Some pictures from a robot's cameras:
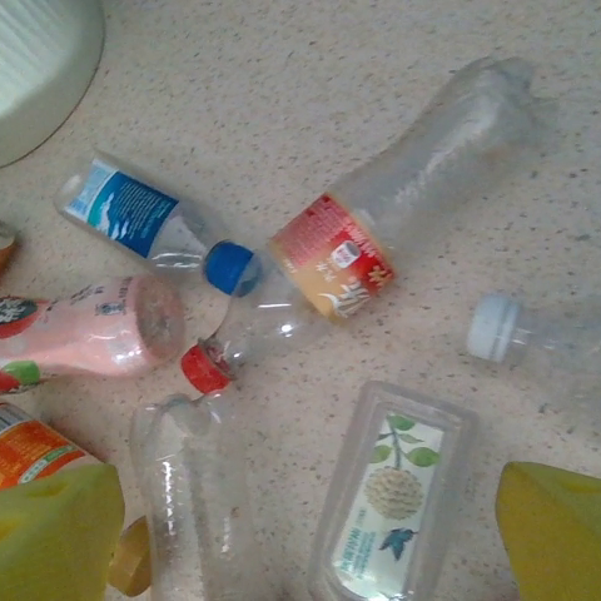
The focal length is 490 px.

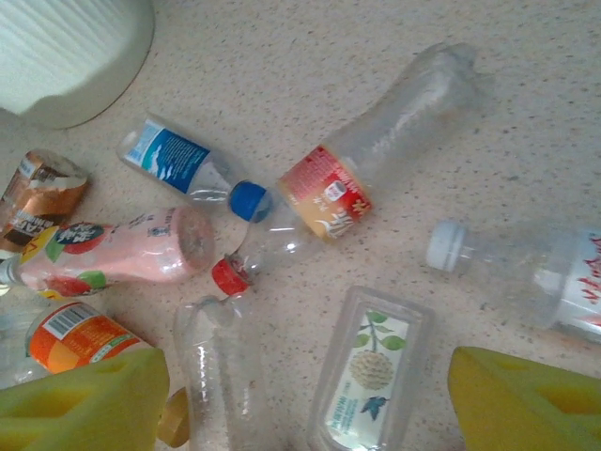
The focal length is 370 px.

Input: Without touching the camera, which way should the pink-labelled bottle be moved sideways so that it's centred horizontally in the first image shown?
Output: right
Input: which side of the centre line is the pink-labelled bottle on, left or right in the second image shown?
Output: left
